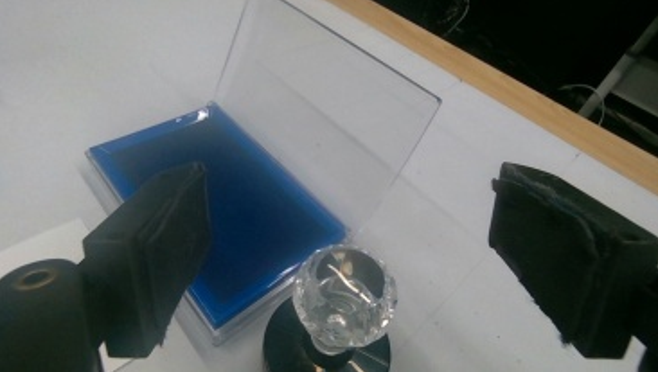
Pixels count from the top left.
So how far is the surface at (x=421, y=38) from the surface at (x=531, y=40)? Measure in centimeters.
133.1 centimeters

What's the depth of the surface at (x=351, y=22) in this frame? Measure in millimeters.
426 millimeters

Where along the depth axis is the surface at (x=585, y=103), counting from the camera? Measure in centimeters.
145.1 centimeters

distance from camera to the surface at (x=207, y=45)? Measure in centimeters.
34.4 centimeters

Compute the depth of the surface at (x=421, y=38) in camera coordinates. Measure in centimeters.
47.0 centimeters

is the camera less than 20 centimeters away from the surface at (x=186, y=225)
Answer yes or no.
yes

